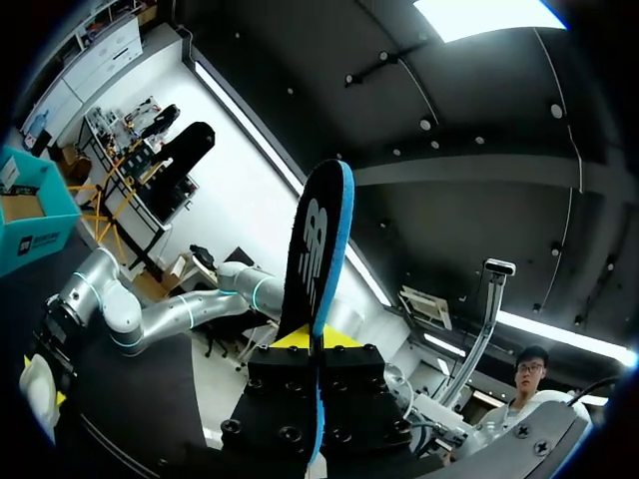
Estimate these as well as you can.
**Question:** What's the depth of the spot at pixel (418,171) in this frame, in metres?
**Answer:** ~1.939 metres.

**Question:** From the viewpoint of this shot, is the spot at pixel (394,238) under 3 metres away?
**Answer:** Nope.

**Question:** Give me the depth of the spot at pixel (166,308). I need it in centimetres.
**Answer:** ~42.0 centimetres.

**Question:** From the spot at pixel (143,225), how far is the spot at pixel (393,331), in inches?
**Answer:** ~214.3 inches.

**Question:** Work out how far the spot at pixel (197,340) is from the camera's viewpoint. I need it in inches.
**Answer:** ~83.1 inches.

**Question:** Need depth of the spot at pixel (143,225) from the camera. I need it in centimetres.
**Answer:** ~223.3 centimetres.

